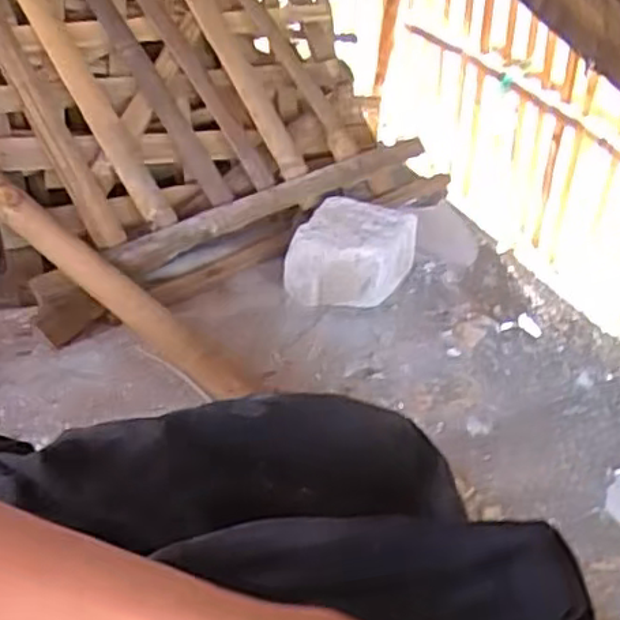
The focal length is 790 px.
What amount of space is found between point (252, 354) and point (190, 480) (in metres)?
0.328

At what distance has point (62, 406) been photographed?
29.82 inches

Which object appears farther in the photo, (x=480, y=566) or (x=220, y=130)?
(x=220, y=130)

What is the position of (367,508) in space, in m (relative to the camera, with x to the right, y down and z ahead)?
(0.038, 0.132, 0.519)

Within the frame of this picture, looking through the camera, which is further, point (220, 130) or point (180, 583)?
point (220, 130)

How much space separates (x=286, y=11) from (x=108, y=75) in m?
0.286

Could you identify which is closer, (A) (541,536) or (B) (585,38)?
(A) (541,536)

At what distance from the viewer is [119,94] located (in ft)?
3.285

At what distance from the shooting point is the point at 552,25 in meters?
1.775

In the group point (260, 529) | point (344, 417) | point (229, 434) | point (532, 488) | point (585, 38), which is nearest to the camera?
point (260, 529)

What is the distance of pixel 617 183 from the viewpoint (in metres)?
1.770

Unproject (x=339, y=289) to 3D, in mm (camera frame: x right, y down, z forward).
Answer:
(34, -22, 882)

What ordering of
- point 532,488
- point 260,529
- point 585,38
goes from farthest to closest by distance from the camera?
1. point 585,38
2. point 532,488
3. point 260,529

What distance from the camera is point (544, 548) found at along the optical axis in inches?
19.76

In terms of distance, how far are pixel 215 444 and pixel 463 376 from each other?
37.0 cm

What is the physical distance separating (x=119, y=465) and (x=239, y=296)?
40.8cm

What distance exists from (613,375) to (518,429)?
0.487 ft

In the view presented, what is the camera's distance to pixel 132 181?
926 millimetres

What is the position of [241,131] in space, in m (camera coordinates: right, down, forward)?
(-0.089, -0.234, 1.056)

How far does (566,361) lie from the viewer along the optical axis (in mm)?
854

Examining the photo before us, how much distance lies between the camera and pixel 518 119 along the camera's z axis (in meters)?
2.022

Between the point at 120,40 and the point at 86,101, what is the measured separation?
0.106 meters

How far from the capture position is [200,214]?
90.2 cm
